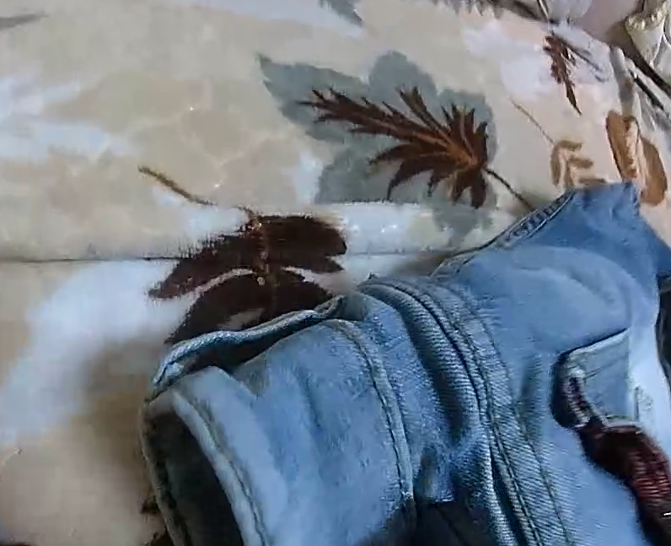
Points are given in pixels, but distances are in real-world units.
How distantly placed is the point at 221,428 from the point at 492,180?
8.23 inches

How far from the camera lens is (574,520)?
0.109m

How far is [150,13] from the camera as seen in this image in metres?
0.198

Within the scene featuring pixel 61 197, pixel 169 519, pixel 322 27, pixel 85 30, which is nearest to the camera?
pixel 169 519

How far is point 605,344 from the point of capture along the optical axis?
15.3cm

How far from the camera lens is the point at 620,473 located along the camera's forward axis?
0.125 metres

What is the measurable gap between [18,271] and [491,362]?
124mm

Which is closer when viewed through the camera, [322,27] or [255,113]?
[255,113]

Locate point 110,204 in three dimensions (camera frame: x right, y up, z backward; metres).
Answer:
(-0.065, 0.022, -0.142)

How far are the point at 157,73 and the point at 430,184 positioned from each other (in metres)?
0.122

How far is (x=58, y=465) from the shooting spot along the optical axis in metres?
0.101

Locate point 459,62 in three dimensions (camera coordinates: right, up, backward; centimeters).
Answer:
(8.7, 13.7, -31.5)

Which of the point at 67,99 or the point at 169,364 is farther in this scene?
the point at 67,99

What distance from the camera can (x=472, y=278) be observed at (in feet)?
0.469

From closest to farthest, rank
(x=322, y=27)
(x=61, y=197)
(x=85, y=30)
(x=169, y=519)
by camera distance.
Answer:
(x=169, y=519) < (x=61, y=197) < (x=85, y=30) < (x=322, y=27)

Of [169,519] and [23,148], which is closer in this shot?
[169,519]

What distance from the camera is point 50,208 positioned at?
13.1cm

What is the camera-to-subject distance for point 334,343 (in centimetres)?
11.6

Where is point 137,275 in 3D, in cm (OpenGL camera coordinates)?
(-5.4, 0.0, -13.5)

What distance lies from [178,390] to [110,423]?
3.0 centimetres

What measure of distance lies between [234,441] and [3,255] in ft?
0.271

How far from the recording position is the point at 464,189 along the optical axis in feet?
0.785

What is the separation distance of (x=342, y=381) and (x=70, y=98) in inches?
5.18
